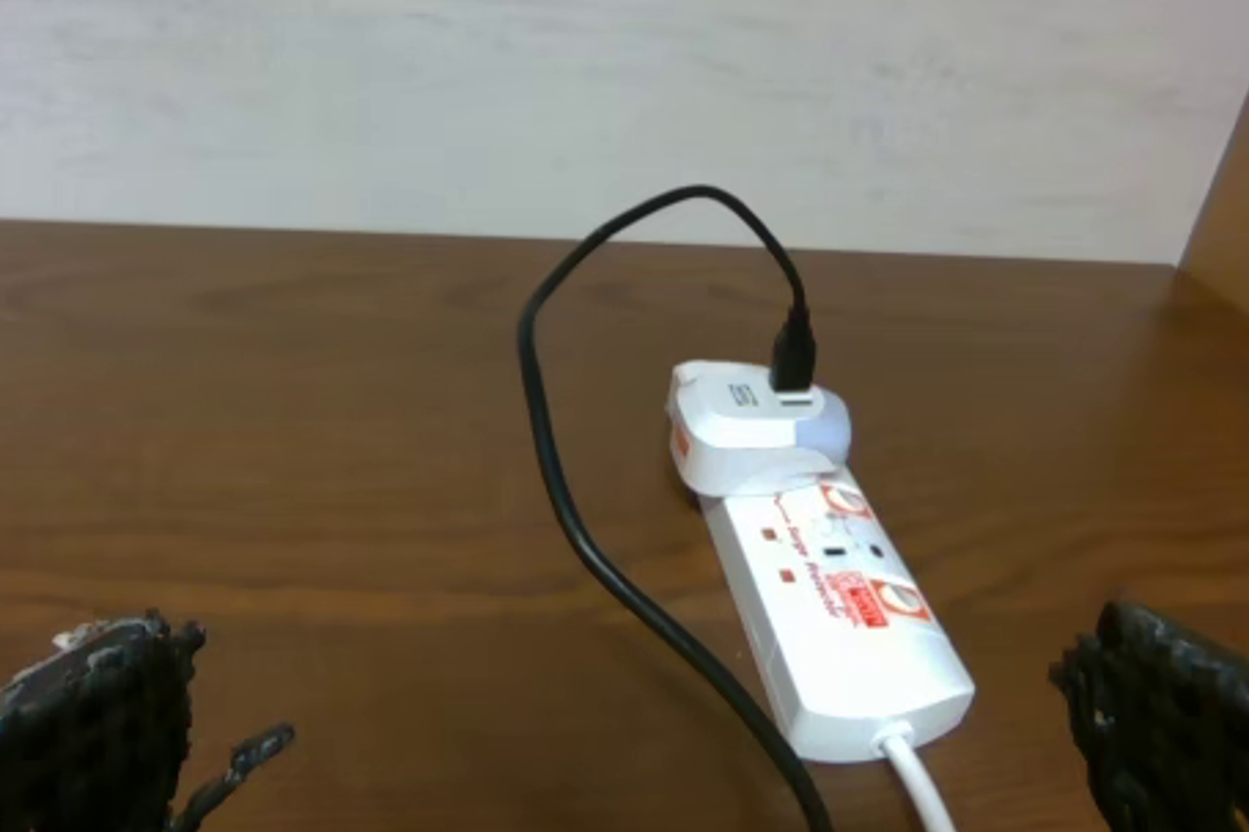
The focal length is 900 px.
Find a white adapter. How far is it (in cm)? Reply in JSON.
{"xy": [868, 679], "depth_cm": 28.3}
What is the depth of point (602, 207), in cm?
62.1
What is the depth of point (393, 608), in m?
0.321
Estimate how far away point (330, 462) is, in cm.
39.0
